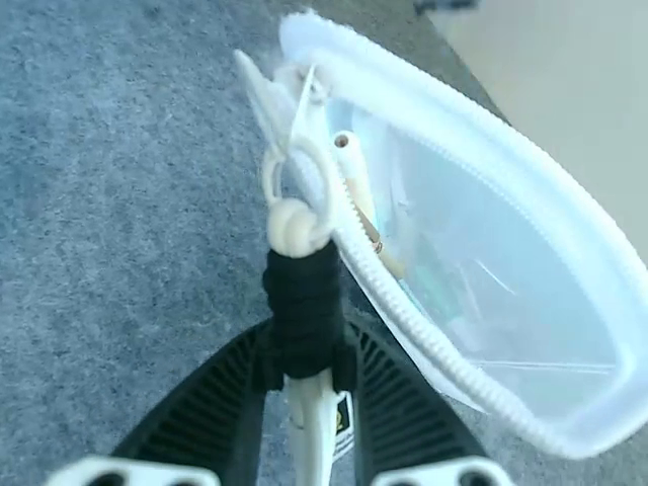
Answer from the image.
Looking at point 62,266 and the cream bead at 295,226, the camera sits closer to the cream bead at 295,226.
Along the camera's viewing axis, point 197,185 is 286 mm out.
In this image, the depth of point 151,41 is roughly 336 mm.
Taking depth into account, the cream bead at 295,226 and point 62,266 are 181 mm apart.
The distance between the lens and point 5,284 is 211 mm.
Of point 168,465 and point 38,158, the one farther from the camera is point 38,158.
